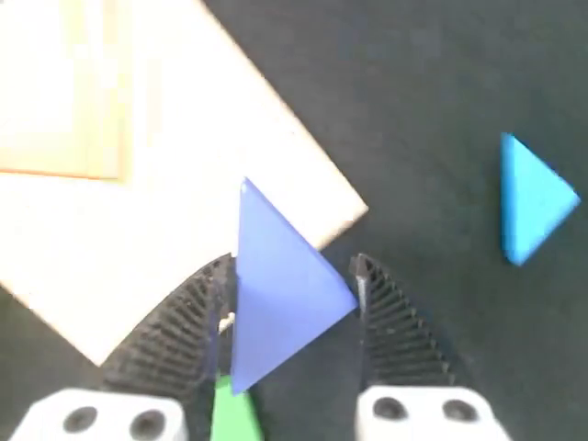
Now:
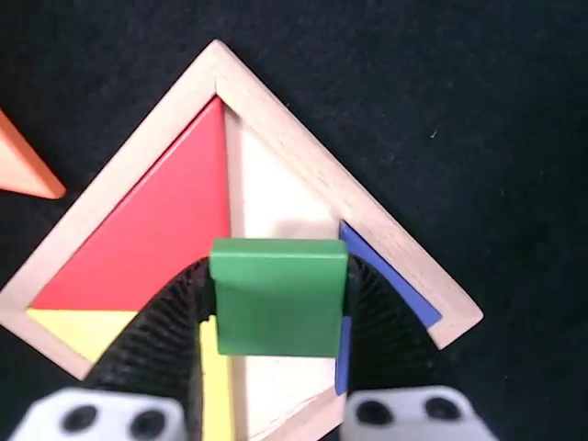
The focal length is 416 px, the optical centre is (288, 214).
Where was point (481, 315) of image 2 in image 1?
[360, 208]
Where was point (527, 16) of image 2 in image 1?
out of view
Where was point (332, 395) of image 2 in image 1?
hidden
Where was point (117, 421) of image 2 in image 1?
on the gripper
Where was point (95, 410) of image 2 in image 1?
on the gripper
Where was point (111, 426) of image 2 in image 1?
on the gripper
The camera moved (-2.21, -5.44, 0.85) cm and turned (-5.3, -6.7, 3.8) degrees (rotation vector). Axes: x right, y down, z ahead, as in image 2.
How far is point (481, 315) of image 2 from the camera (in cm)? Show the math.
Same point in image 1: (360, 208)
Lens distortion: small
Without the rotation = (360, 208) rotated by (5.3, 6.7, -3.8) degrees = (410, 162)
Disparity in y = 162 - 315 = -153 px
Pixels from centre = 162 - 214 = -52 px
Depth = (focal length * move down - pixels from centre * move ahead) / disparity = (416 * (-5.44) - (-52) * 0.85) / (-153) = (-2263.04 - (-44.2)) / (-153) = -2218.84 / (-153) = 14.5 cm
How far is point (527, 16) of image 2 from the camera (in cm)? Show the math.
Same point in image 1: out of view, so can't triangulate
Estimated depth ~ 12.0 cm
